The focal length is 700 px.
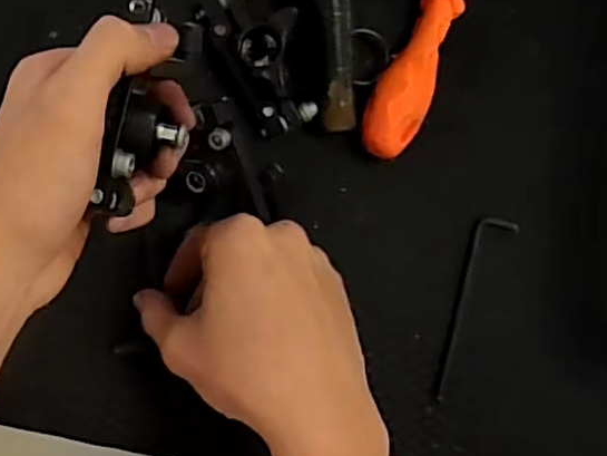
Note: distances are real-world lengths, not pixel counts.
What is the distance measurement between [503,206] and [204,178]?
0.599ft

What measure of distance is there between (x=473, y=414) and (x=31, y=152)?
0.304 meters

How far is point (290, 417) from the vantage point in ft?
0.924

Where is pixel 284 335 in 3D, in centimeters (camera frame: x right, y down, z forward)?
(-0.9, 4.3, 29.1)

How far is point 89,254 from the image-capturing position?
362mm

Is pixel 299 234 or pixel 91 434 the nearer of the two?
pixel 299 234

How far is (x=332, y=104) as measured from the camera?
0.388 meters

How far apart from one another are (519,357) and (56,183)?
297 millimetres

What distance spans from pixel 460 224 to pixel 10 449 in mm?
611

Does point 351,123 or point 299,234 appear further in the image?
point 351,123

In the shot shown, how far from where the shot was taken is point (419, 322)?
0.425 m

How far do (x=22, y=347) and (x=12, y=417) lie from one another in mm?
37

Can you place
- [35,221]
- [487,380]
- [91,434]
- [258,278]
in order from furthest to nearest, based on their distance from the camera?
[487,380] → [91,434] → [258,278] → [35,221]

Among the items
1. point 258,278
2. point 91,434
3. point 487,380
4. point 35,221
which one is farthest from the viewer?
point 487,380

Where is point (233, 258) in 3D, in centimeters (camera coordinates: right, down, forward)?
(-3.1, 1.3, 30.4)

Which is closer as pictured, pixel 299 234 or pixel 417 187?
pixel 299 234

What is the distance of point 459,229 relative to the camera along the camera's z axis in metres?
0.430

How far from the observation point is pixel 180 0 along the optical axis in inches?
15.08

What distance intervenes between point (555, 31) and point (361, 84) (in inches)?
5.06

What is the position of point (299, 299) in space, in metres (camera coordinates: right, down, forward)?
(-0.003, 0.030, 0.301)

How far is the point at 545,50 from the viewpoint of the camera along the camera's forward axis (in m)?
0.448

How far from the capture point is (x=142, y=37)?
0.796 ft

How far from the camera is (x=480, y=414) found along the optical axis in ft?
1.410
